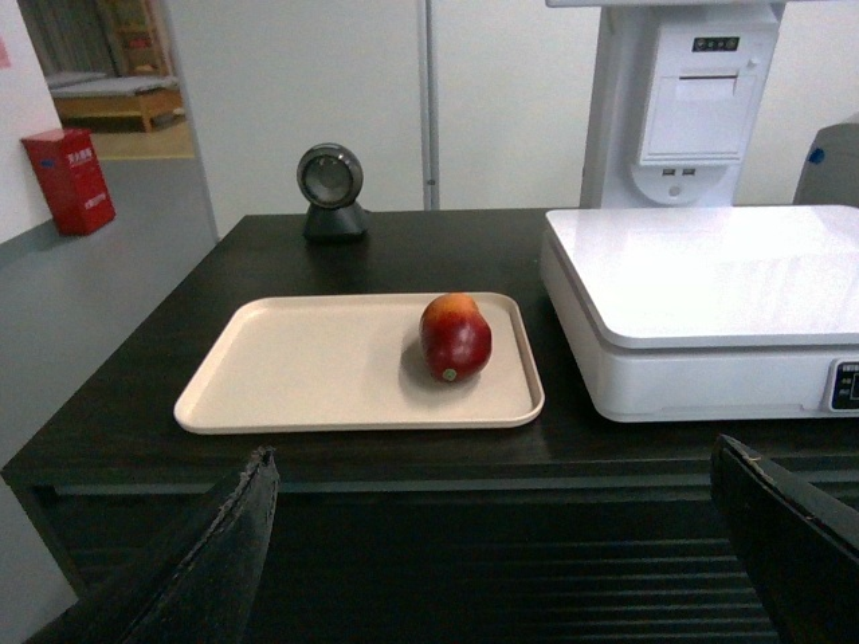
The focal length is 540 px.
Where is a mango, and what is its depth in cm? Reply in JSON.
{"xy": [457, 337], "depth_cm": 45.5}
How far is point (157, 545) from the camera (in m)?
0.079
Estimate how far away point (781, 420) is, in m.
0.421
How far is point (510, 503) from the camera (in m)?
0.410
